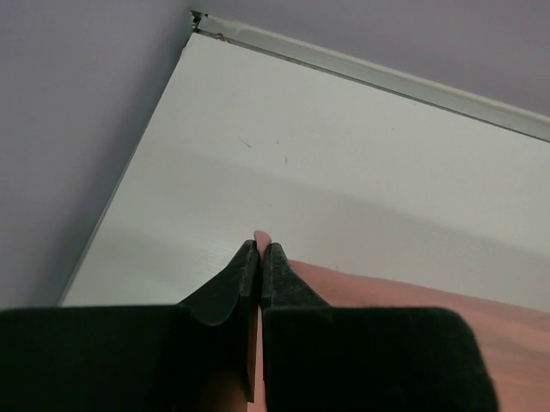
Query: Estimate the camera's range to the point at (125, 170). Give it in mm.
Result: It's roughly 418 millimetres from the lens.
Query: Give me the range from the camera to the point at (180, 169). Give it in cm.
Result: Its depth is about 41.2 centimetres.
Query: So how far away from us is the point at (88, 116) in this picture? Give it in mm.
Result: Depth: 363 millimetres.
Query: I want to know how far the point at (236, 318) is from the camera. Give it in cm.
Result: Maybe 7.3 centimetres.
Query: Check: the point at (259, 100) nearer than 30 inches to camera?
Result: yep
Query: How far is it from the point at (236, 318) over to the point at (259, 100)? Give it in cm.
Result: Around 40.1 centimetres.
